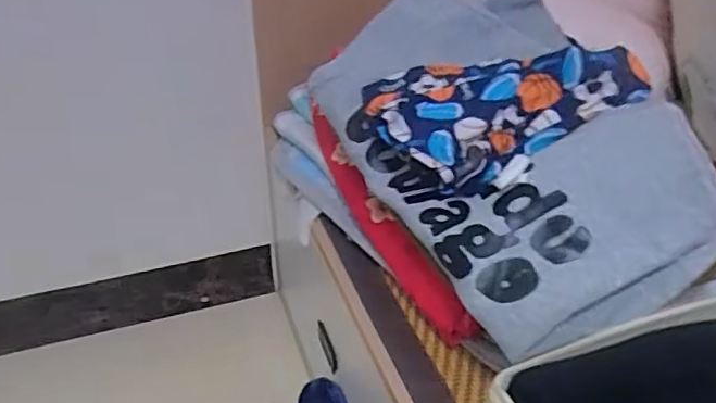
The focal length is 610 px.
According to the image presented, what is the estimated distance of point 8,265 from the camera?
107.6 cm

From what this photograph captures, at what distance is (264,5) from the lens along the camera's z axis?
0.755 meters

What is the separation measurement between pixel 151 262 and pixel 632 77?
34.08 inches

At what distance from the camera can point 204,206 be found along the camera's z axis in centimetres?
105.7

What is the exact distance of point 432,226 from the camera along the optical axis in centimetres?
56.4

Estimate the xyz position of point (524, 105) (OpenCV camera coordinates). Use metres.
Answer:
(0.165, -0.095, 0.618)

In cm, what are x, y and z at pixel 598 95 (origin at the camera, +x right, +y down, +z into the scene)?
(22.8, -10.1, 59.4)

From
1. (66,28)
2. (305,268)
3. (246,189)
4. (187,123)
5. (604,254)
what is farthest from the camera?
(305,268)

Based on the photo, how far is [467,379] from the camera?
62.2cm

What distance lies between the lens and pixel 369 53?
0.690m

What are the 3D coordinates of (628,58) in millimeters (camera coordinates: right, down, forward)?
(253, -134, 585)

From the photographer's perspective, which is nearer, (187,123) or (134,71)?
(134,71)

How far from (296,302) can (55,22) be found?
2.568ft

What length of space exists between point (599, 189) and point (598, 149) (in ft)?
0.143

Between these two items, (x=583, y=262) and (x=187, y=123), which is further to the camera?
(x=187, y=123)

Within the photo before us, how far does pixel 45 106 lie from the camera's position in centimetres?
82.2

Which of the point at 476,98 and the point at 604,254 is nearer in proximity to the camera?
the point at 604,254

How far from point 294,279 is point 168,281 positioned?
9.92 inches

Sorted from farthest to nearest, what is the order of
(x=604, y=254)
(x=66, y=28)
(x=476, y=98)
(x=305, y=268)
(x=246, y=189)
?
(x=305, y=268), (x=246, y=189), (x=66, y=28), (x=476, y=98), (x=604, y=254)

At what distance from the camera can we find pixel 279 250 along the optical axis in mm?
1199

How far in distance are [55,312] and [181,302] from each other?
227 millimetres

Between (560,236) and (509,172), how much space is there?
7.5 centimetres

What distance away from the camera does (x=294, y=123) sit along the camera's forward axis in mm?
899
